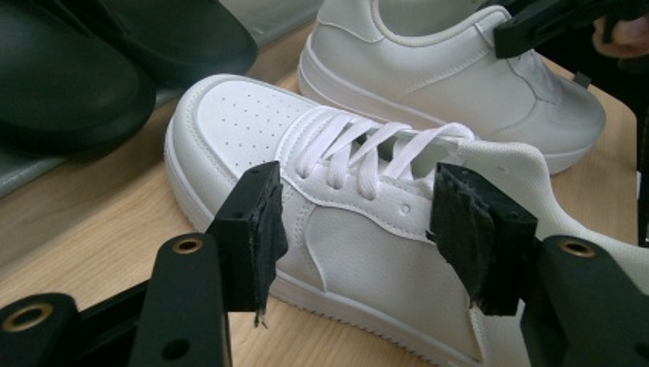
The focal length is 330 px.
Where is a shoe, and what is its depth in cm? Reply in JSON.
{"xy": [400, 64], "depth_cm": 23.5}
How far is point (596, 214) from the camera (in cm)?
29.5
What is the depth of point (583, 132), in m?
0.265
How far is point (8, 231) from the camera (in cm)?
17.1
